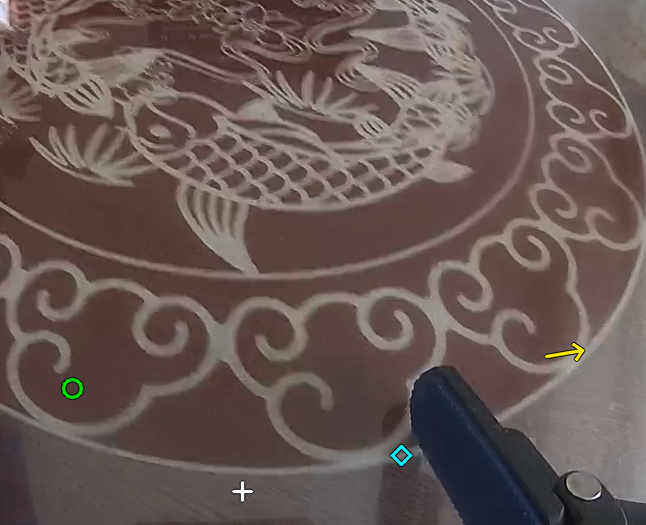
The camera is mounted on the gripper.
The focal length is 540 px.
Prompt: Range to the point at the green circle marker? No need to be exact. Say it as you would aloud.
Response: twelve centimetres

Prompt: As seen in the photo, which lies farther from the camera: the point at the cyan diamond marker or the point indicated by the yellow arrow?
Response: the point indicated by the yellow arrow

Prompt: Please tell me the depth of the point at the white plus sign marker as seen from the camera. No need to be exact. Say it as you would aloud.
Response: twelve centimetres

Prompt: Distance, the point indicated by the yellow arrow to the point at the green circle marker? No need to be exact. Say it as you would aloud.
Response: fifteen centimetres

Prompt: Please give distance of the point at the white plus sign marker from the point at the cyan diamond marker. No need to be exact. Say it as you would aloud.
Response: four centimetres

